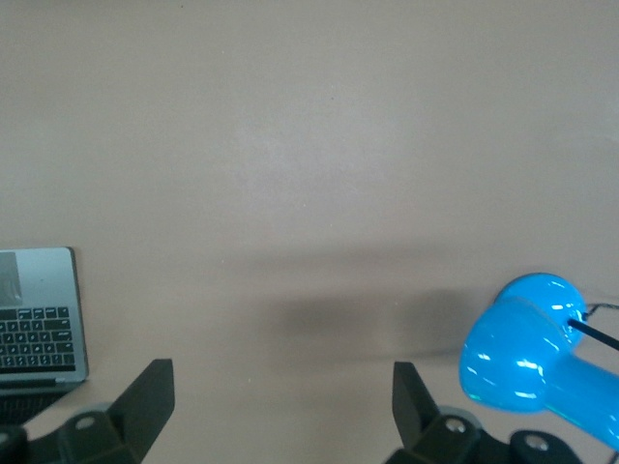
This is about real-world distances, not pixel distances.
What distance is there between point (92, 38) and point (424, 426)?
0.63m

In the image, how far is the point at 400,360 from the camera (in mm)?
564

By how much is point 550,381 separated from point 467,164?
0.32 m

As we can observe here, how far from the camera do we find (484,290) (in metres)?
0.55

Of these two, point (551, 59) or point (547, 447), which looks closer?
point (547, 447)

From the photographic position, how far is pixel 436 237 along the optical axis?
54.3cm

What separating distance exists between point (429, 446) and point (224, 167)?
49.4 cm

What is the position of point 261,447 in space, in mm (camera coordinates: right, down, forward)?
(-79, 337, 586)

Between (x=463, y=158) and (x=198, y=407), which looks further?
(x=198, y=407)

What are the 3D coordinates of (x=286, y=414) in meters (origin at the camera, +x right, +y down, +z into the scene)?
(-0.039, 0.281, 0.578)

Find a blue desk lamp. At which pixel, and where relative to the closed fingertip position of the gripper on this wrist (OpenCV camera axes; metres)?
(531, 354), offset (0.199, 0.044, 0.155)

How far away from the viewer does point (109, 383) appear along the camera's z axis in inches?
22.88

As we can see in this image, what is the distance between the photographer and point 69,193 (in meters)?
0.55

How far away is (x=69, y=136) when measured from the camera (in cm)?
54.0

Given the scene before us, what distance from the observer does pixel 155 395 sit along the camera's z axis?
5.22 inches

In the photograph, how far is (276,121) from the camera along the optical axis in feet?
1.74

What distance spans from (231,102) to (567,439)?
719 mm

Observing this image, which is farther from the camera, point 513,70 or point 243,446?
point 243,446
